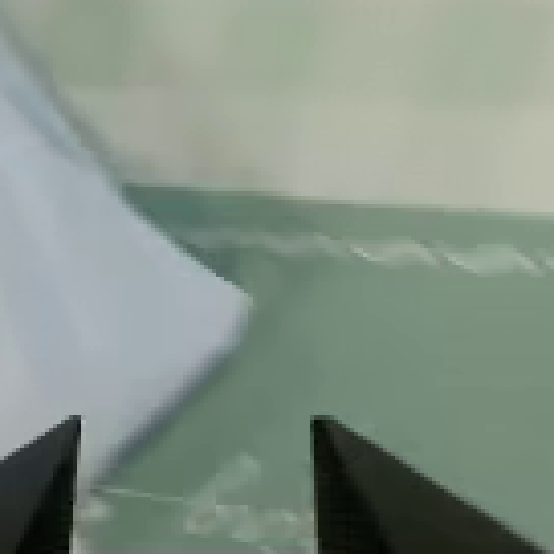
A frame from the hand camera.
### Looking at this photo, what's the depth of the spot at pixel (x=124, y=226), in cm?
38.7 centimetres.

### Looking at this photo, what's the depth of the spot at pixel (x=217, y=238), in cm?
38.6 centimetres.

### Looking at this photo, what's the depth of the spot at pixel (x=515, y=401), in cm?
36.5 centimetres.

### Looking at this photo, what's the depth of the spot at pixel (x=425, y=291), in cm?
36.6 centimetres.

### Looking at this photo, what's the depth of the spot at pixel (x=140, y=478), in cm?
41.4 centimetres.

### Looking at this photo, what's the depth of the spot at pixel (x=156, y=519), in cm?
41.5 centimetres.

